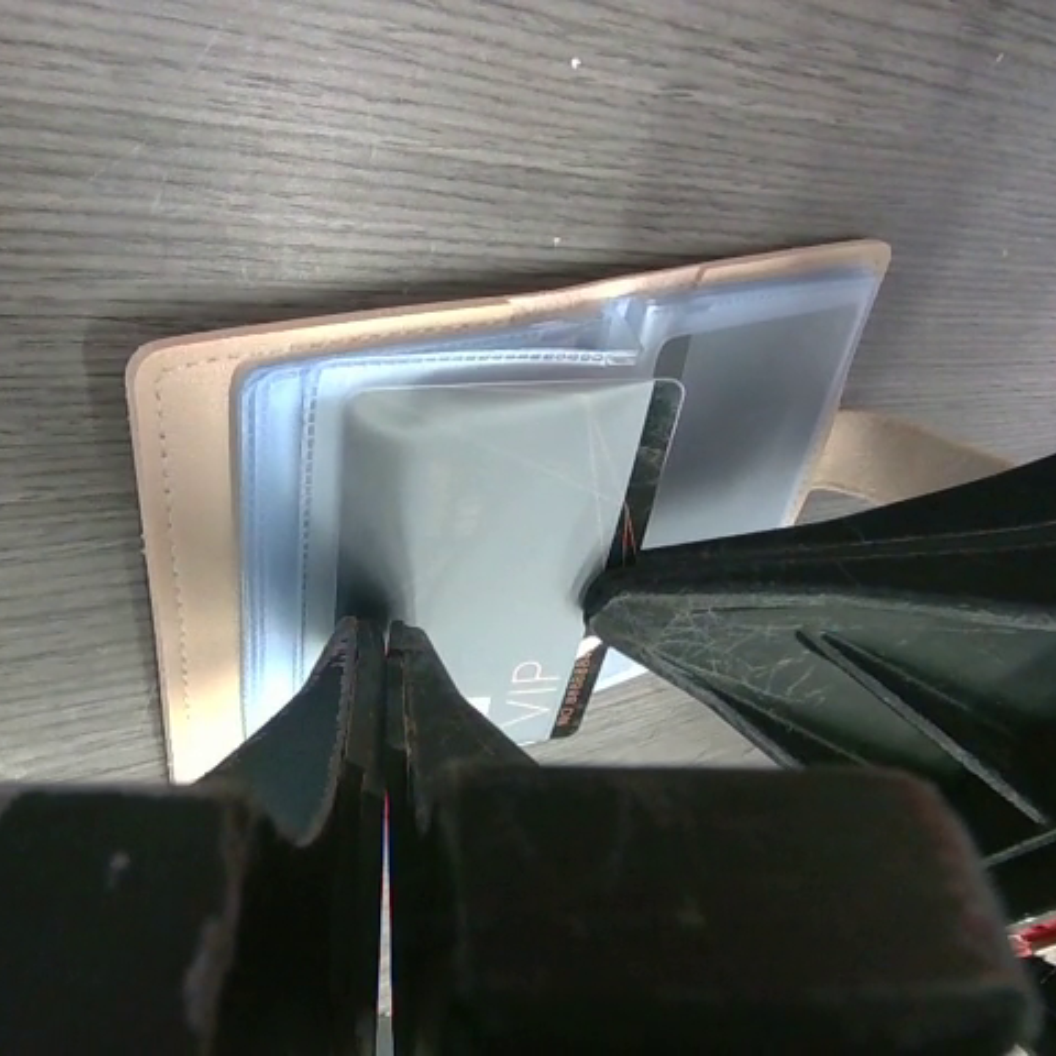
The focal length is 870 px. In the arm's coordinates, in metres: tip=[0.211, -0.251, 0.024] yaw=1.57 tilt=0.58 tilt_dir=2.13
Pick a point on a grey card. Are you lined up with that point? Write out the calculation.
Grey card: at (482, 493)
Spot straight below the gripper: (367, 622)
Gap right in the image ≈ 0.020 m
Gap up in the image ≈ 0.023 m
Image right, in the arm's axes = (cos(yaw), sin(yaw)) = (cos(1.57), sin(1.57)) = (0.001, 1.000)
Image up, in the arm's axes = (-sin(yaw), cos(yaw)) = (-1.000, 0.001)
Move = gap right × image right + gap up × image up = 0.020 × (0.001, 1.000) + 0.023 × (-1.000, 0.001) = (-0.023, 0.020) m
Goal = tip + move = (0.211, -0.251) + (-0.023, 0.020) = (0.188, -0.231) m
Distance to move = √((-0.023)² + 0.020²) = 0.030 m
Lined up (within 0.02 m)? 0.030 ≥ 0.02, so no
